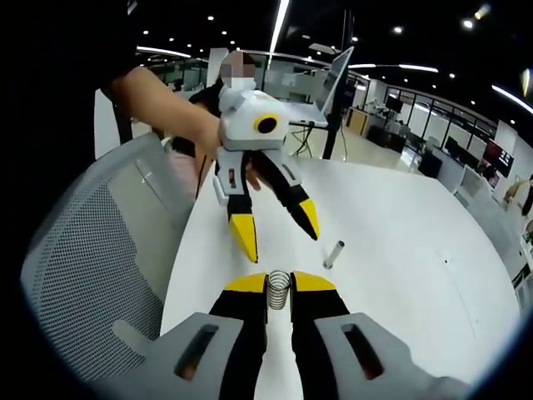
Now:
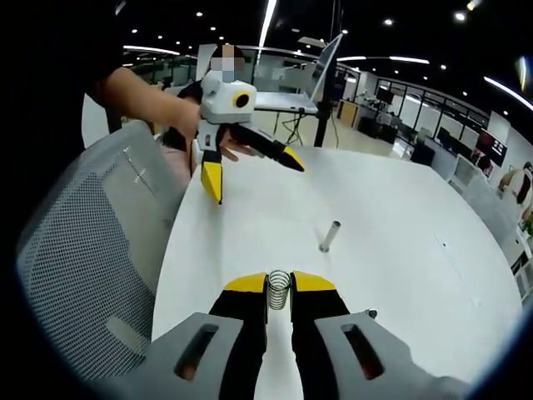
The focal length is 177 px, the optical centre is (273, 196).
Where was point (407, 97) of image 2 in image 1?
[416, 105]
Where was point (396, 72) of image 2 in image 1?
[406, 80]
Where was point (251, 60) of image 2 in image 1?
[262, 65]
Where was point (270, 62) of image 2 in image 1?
[280, 67]
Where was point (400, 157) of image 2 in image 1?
[407, 167]
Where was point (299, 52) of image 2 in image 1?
[309, 58]
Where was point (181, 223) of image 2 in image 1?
[190, 234]
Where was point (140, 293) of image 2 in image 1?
[147, 299]
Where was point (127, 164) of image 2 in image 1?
[138, 176]
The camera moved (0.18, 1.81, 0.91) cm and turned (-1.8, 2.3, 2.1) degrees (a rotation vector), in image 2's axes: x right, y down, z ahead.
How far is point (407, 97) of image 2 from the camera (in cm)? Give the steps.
Same point in image 1: (416, 105)
Lens distortion: too large to triangulate
Depth ≈ 375.6 cm
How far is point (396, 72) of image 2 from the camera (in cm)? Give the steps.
Same point in image 1: (406, 80)
Lens distortion: too large to triangulate
Depth ≈ 365.3 cm
